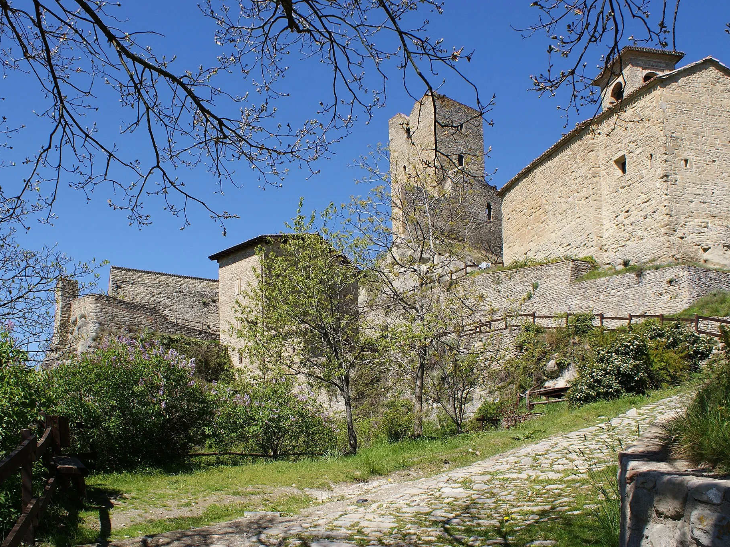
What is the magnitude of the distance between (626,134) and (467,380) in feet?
38.6

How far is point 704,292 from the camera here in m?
16.4

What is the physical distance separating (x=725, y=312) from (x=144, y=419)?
13.9 meters

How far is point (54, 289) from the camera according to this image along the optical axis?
37.5 feet

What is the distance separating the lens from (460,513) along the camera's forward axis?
563 cm

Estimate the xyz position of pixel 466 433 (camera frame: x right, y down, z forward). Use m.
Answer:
(2.14, 3.38, 12.55)

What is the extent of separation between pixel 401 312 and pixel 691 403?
14410 millimetres

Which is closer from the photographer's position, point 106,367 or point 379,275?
point 106,367

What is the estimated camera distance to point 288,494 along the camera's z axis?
8895 mm

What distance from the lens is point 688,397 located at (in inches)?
203

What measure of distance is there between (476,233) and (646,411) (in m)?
26.0

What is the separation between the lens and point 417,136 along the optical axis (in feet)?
118

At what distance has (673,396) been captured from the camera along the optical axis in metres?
10.00

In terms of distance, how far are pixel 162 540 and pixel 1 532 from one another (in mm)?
1988

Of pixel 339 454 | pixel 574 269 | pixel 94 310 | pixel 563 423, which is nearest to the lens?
pixel 563 423

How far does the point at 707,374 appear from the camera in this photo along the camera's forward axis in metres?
5.34

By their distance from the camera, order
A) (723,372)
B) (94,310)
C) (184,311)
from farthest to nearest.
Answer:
(184,311) > (94,310) > (723,372)

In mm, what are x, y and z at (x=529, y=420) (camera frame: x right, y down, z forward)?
(3437, 3075, 12450)

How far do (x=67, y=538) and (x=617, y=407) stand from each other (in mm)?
8759

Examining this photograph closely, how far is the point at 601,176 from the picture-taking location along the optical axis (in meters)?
22.7

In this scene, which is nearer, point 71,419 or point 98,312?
point 71,419

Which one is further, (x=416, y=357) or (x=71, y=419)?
(x=416, y=357)

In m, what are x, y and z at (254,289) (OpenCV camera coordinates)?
(-3.10, 0.43, 16.53)
